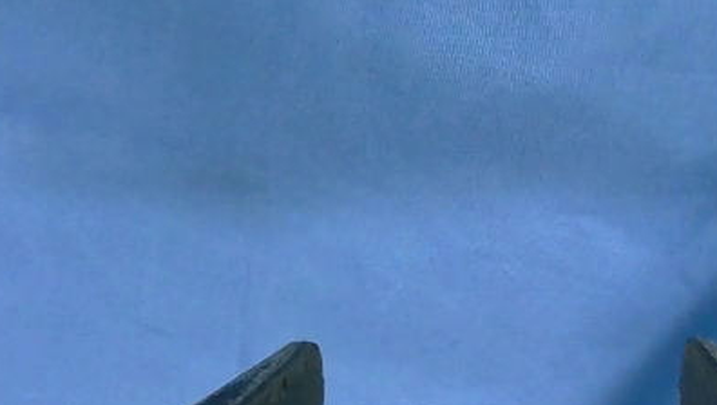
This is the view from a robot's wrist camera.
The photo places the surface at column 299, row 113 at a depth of 18 centimeters.
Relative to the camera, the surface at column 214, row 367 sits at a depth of 23 centimeters.
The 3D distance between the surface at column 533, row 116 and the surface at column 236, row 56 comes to 7 centimeters.
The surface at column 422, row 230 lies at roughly 20 centimeters from the camera.
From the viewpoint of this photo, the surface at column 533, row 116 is 18 centimeters away.
